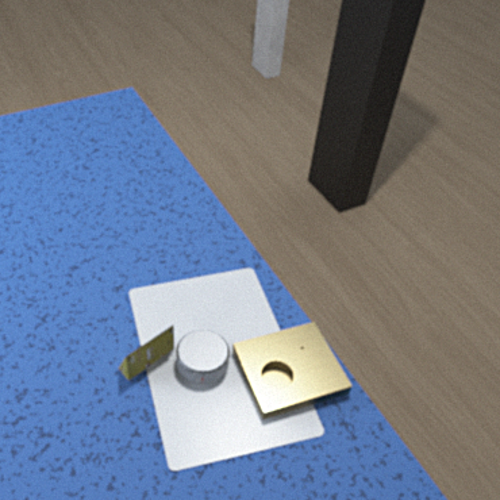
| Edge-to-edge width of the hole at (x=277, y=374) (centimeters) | 5 cm |
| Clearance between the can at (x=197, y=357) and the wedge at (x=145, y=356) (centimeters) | 1 cm |
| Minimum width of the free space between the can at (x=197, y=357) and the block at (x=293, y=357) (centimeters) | 1 cm |
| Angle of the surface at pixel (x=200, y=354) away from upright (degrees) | 90 degrees |
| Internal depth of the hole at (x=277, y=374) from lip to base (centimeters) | 2 cm |
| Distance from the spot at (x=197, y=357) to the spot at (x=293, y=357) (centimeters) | 15 cm |
